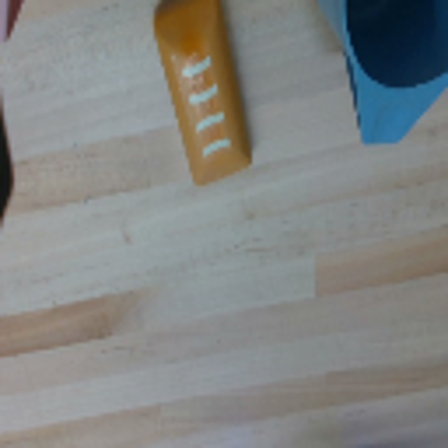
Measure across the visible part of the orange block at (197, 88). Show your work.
Real size ≈ 4.5 cm
Edge pixels: (174, 94), (235, 79)
Apparent size = √((235 - 174)² + (94 - 79)²) = 63 px
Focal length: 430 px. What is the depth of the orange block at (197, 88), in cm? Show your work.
Distance from the camera = focal length · real size / apparent size = 430 · 4.5 / 63 = 30.7 cm
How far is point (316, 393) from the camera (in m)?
0.444
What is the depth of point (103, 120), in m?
0.340
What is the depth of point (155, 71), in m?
0.326
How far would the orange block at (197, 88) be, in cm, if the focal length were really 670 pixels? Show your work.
Distance from the camera = focal length · real size / apparent size = 670 · 4.5 / 63 = 47.9 cm
